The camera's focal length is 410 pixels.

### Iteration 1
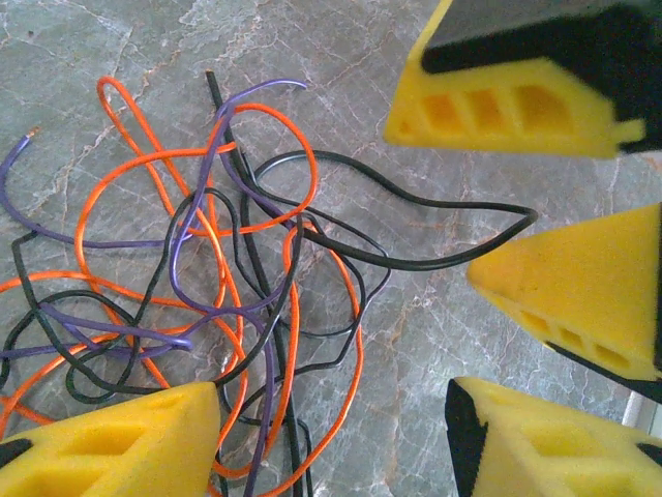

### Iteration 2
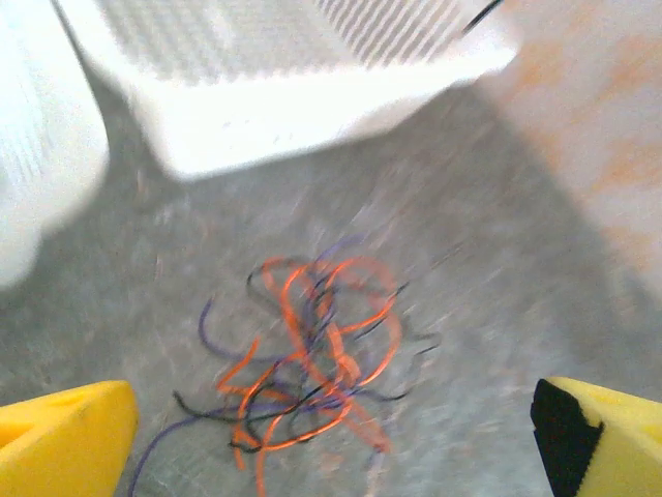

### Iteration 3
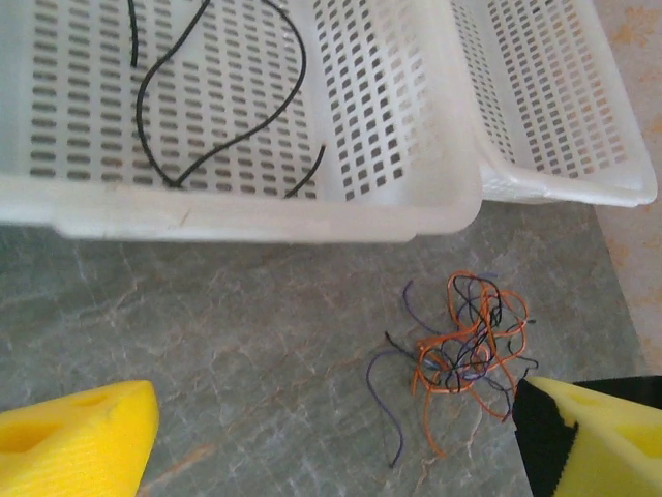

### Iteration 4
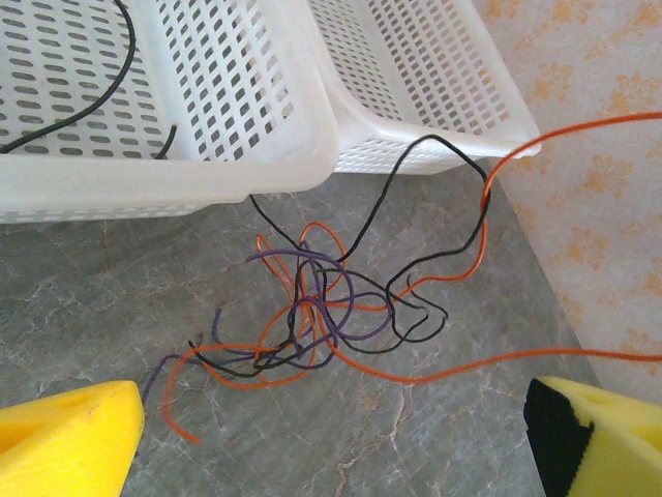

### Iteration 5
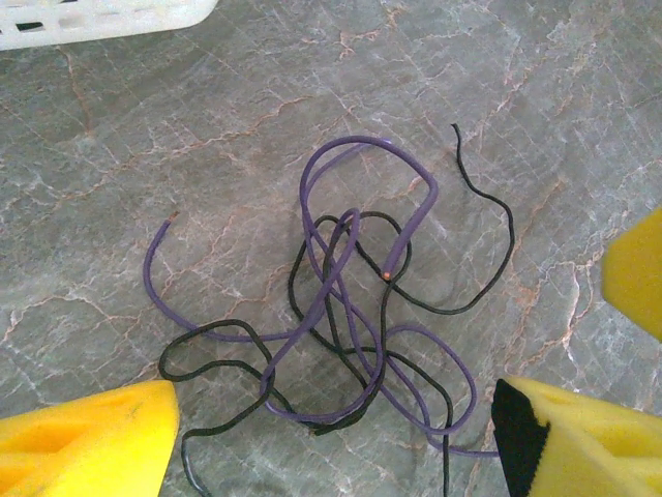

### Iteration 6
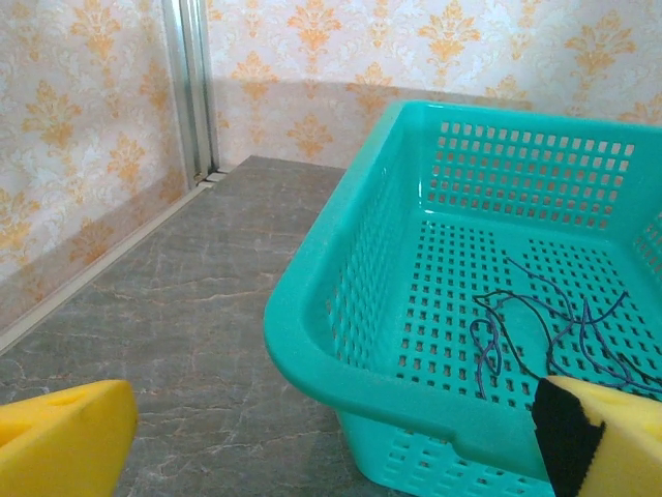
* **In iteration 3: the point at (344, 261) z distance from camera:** 30 centimeters
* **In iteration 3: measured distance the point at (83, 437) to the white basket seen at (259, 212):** 9 centimeters
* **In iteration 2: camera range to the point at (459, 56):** 29 centimeters
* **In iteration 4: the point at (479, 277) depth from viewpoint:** 42 centimeters
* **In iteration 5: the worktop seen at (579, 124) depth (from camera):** 22 centimeters
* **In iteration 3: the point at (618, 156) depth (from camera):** 39 centimeters
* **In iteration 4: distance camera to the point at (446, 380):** 33 centimeters
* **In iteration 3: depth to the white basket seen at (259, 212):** 15 centimeters
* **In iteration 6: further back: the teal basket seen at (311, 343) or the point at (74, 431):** the teal basket seen at (311, 343)
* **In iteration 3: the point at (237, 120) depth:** 27 centimeters
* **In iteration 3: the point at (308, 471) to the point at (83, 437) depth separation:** 17 centimeters
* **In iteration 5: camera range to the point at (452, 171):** 18 centimeters
